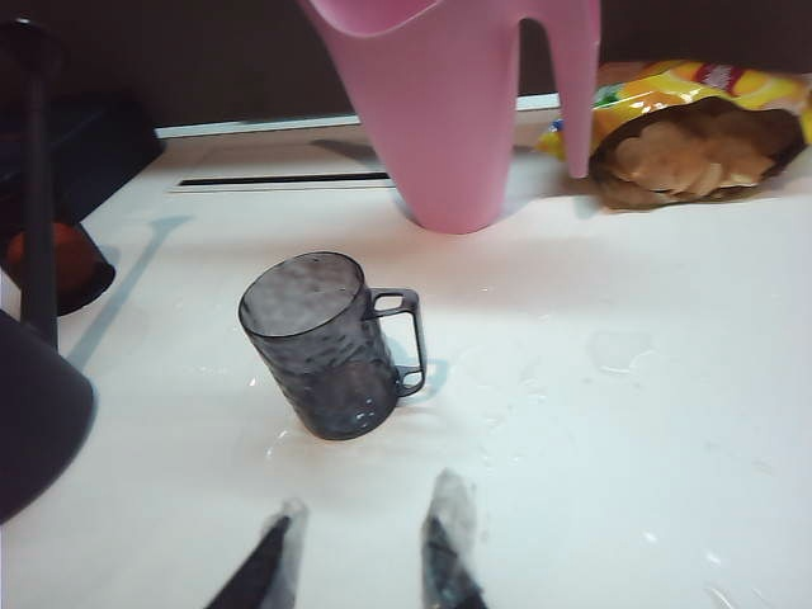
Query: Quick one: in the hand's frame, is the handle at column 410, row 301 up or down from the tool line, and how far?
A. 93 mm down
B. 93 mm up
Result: A
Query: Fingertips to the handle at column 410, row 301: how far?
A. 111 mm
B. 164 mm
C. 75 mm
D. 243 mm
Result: D
